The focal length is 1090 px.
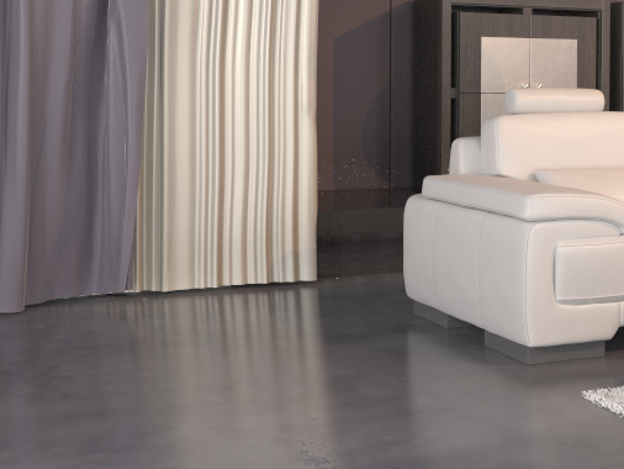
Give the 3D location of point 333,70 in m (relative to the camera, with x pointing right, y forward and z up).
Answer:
(0.12, 5.96, 0.90)

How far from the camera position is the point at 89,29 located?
14.1ft

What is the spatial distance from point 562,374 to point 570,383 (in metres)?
0.10

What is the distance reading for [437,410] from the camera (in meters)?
2.92

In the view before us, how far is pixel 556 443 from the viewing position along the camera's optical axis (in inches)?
103

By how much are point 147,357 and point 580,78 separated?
343 cm

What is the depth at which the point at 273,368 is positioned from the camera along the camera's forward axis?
11.1 feet

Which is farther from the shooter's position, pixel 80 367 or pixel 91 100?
pixel 91 100

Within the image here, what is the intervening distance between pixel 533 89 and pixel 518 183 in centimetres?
72

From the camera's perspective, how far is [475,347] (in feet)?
11.9

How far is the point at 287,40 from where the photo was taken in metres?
4.66

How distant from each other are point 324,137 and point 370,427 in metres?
3.37

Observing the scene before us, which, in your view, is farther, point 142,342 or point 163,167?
point 163,167

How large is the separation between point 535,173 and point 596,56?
2.42m

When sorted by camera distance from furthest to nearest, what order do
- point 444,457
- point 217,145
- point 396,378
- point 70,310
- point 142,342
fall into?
point 217,145 > point 70,310 > point 142,342 > point 396,378 > point 444,457

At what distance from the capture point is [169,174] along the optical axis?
4.55 m

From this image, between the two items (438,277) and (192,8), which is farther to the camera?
(192,8)

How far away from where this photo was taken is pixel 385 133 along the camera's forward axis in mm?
6108

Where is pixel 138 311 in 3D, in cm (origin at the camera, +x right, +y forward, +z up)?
(-65, 427, -29)

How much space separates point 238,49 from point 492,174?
1279 millimetres

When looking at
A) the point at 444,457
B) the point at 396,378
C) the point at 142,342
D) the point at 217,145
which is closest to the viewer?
the point at 444,457

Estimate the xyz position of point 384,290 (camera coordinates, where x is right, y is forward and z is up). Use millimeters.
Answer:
(306, 4656, -235)

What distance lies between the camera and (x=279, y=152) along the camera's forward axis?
4715 millimetres
